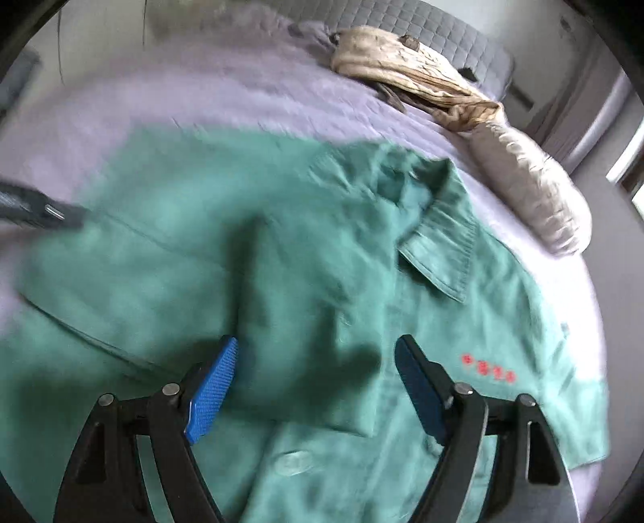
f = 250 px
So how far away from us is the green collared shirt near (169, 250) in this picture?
Approx. 0.136 m

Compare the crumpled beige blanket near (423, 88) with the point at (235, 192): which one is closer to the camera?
The point at (235, 192)

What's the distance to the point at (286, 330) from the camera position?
Approx. 0.110 m

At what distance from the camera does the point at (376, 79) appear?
Approx. 0.411 m

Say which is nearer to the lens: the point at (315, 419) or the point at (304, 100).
The point at (315, 419)

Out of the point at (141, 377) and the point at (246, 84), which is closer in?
The point at (141, 377)

